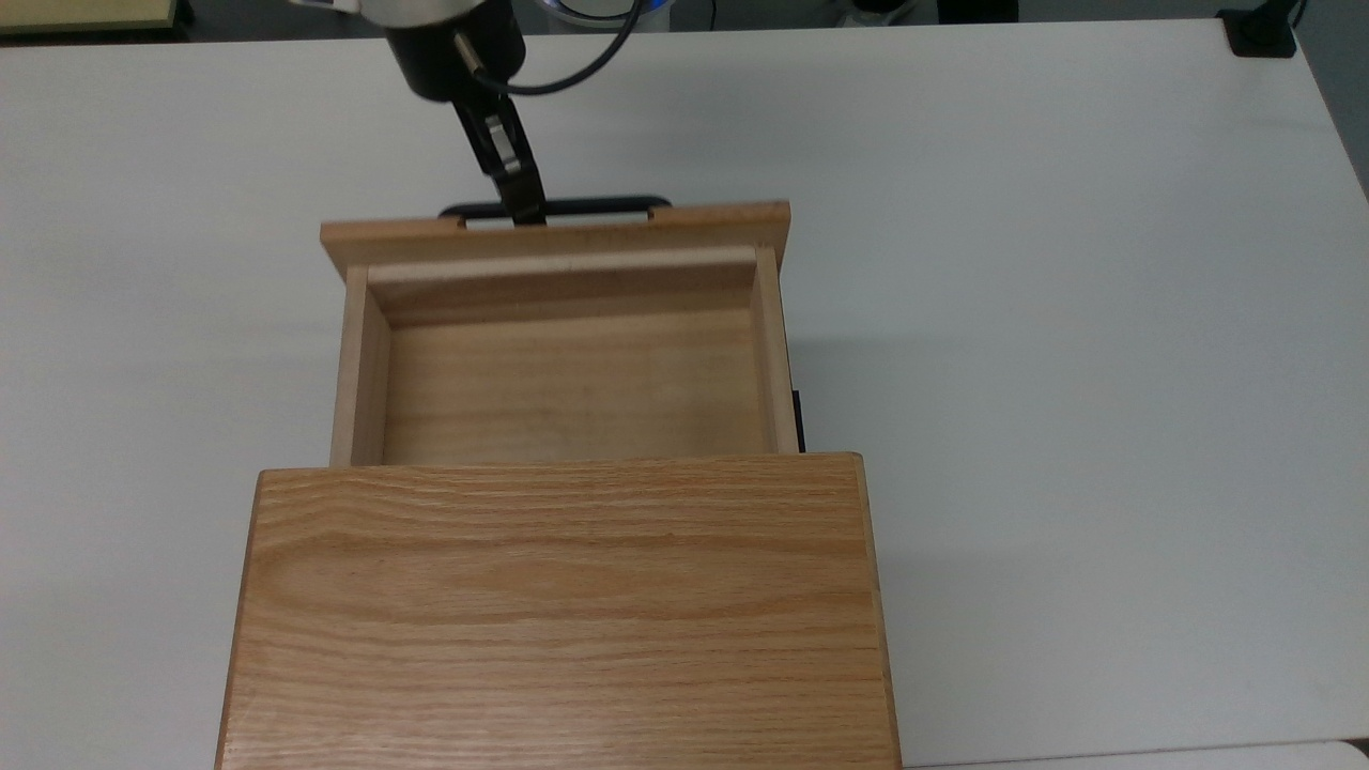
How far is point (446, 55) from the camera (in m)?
0.531
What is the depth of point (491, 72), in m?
0.549
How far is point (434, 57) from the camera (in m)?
0.533
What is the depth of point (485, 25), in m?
0.530
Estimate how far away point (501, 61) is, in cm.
55.0
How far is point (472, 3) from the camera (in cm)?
52.4
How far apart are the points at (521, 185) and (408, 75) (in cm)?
9.0
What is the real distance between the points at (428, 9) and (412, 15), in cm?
0.9
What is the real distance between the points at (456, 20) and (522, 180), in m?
0.097
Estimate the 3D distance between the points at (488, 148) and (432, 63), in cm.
6.7
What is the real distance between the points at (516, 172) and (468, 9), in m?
0.094
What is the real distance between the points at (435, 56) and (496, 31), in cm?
3.7
